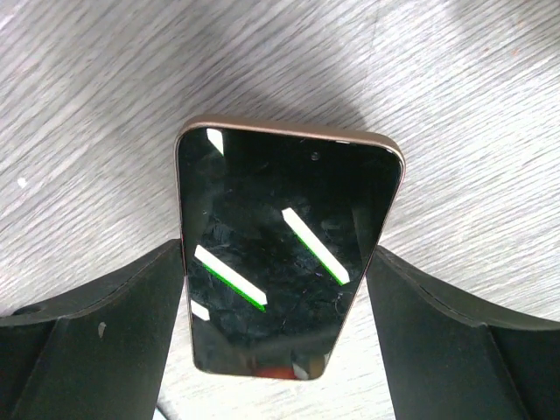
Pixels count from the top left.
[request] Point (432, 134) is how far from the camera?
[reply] 134 mm
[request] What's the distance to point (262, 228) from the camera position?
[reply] 126 mm
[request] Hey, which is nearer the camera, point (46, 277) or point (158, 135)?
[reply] Point (158, 135)
